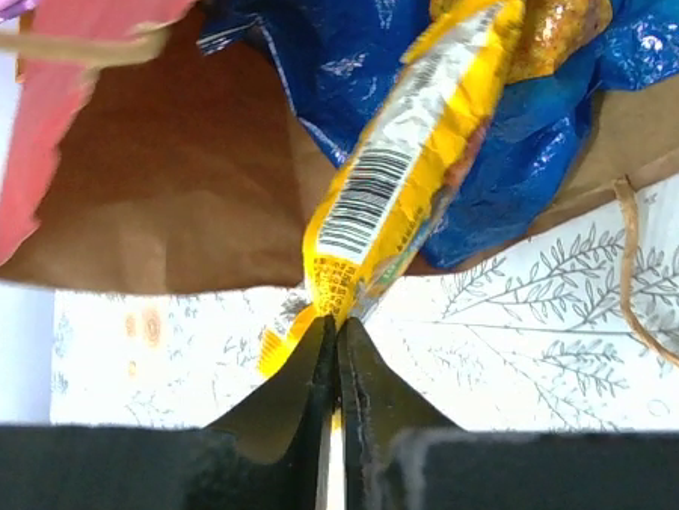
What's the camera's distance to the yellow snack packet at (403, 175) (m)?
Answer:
About 0.147 meters.
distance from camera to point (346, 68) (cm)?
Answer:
About 23.1 centimeters.
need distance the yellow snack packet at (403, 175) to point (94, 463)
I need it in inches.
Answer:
About 4.8 inches.
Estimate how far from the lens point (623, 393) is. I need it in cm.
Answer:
About 20.1 centimeters.
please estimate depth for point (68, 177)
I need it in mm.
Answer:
About 202 millimeters.
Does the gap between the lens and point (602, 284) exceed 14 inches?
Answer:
No.
